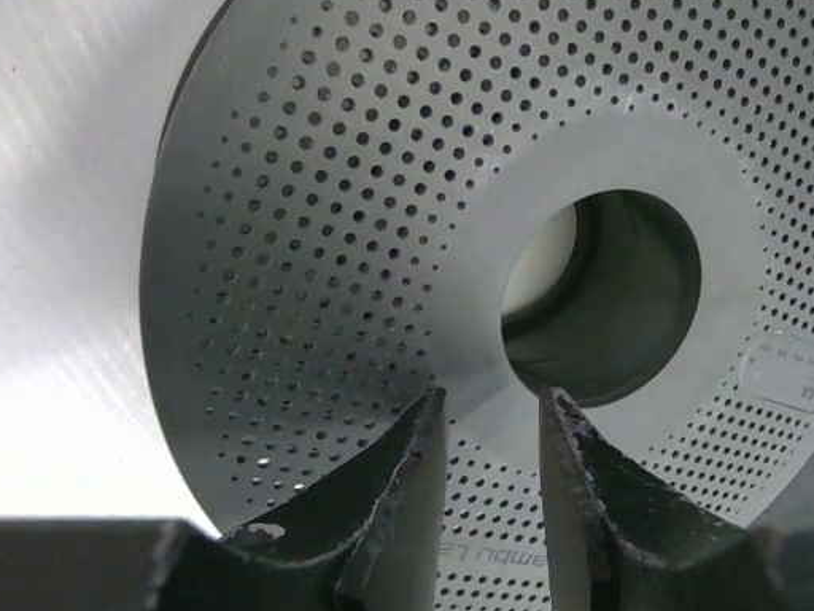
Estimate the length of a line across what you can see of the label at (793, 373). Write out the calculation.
Actual size: about 2.0 cm
Edges: (783, 404), (805, 339)
Size in pixels = sqrt((805 - 783)^2 + (404 - 339)^2) = 69 px
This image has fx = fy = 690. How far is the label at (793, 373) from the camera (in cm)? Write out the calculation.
Distance from the camera = focal length * actual size / size in pixels = 690 * 2.0 / 69 = 20.0 cm
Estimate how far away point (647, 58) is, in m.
0.148
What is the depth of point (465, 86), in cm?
13.5
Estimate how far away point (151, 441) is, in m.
0.207
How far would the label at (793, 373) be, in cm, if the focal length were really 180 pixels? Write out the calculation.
Distance from the camera = focal length * actual size / size in pixels = 180 * 2.0 / 69 = 5.2 cm
